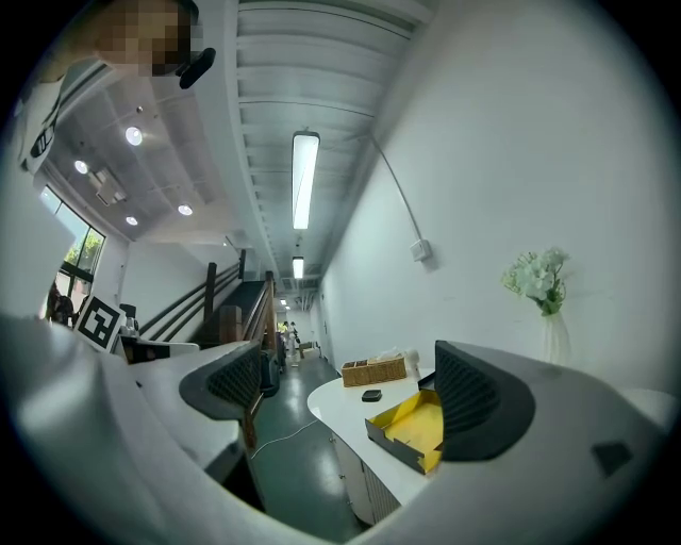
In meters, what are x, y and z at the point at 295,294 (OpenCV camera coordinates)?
(-1.460, 0.866, 4.851)

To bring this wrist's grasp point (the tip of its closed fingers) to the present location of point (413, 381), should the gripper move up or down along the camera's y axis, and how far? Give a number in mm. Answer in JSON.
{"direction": "down", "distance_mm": 456}

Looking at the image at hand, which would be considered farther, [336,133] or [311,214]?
[311,214]

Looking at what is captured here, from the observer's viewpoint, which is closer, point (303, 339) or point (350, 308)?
point (350, 308)

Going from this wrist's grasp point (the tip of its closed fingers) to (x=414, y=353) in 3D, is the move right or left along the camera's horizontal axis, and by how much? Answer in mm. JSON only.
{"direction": "right", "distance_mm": 312}

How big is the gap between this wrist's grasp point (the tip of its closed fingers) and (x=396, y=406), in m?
0.466

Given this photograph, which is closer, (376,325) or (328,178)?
(376,325)

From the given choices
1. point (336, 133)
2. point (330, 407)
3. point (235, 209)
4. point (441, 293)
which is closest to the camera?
point (330, 407)

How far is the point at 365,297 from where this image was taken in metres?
1.617

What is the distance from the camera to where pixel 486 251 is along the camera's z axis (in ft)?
1.526

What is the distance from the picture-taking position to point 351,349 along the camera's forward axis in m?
2.146

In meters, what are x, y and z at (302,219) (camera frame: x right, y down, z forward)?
(-0.485, -0.575, 1.904)

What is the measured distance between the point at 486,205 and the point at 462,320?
0.467 meters

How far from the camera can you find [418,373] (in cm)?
58.3

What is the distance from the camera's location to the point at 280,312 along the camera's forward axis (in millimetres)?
4823

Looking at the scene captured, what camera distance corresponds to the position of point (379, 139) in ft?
3.628

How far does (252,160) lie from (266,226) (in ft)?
4.101

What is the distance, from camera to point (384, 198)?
44.83 inches

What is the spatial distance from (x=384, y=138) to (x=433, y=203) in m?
0.764

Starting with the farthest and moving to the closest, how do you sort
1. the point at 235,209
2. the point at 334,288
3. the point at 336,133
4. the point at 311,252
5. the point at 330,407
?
1. the point at 311,252
2. the point at 334,288
3. the point at 235,209
4. the point at 336,133
5. the point at 330,407

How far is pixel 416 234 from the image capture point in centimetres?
83.4

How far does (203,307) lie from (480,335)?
4624 mm

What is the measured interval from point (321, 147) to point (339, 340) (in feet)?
9.658

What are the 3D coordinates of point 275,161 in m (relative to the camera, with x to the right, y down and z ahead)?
(-0.706, -1.109, 1.445)

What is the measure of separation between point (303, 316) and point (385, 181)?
16.113ft

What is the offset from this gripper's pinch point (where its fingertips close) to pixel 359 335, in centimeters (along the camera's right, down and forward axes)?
(20.9, 77.4, 171.3)

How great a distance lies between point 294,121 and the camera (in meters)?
1.095
